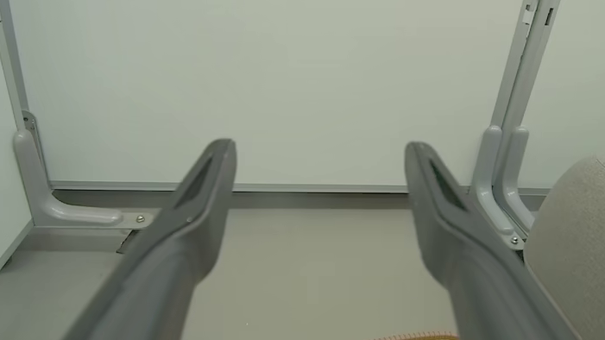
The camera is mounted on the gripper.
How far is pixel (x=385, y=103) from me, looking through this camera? Its depth is about 869 mm.
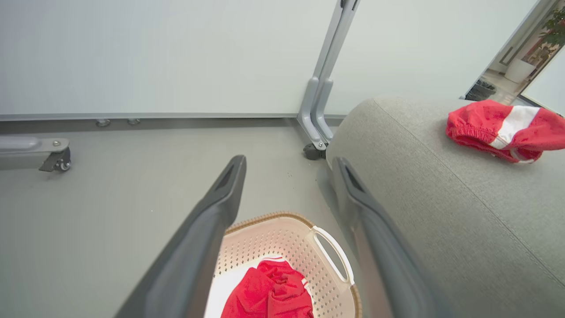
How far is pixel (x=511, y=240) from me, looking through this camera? Its depth is about 289 mm.
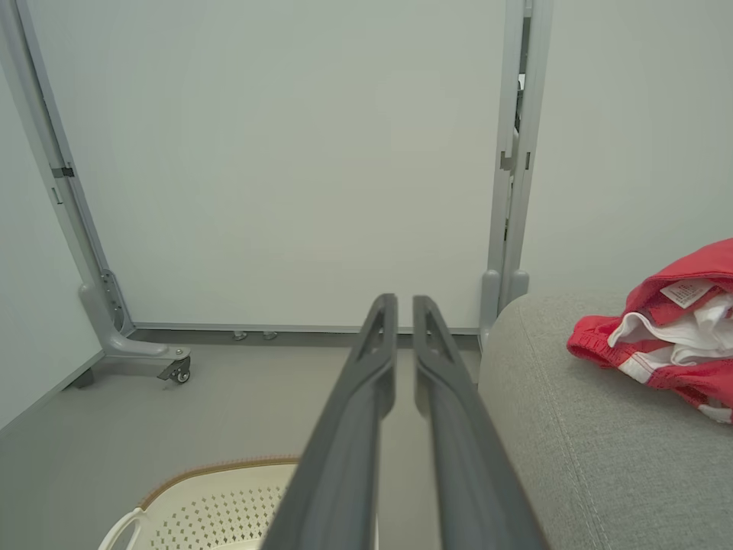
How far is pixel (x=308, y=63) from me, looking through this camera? Its depth is about 728 mm.
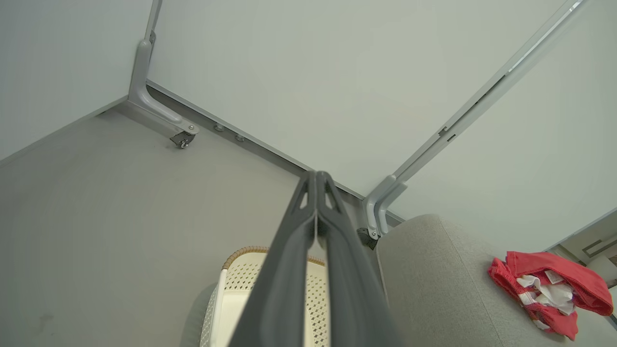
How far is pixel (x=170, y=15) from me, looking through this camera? Its depth is about 652 mm.
